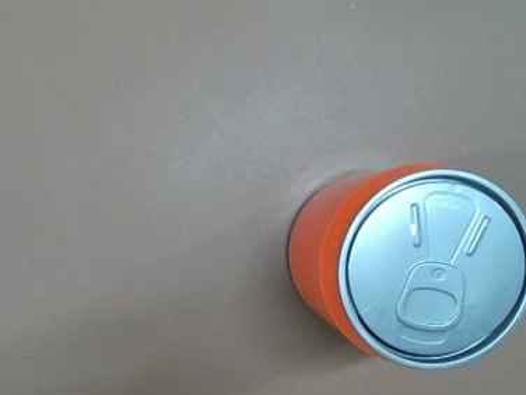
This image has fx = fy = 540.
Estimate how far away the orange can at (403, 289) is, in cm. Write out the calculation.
Real size ≈ 16.7 cm
Endpoints: (383, 358), (441, 165)
Apparent size = √((441 - 383)² + (358 - 165)²) = 202 px
Depth = focal length · real size / apparent size = 540 · 16.7 / 202 = 44.6 cm
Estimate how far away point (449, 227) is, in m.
0.446
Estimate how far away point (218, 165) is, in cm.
63.5
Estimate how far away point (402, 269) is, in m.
0.452
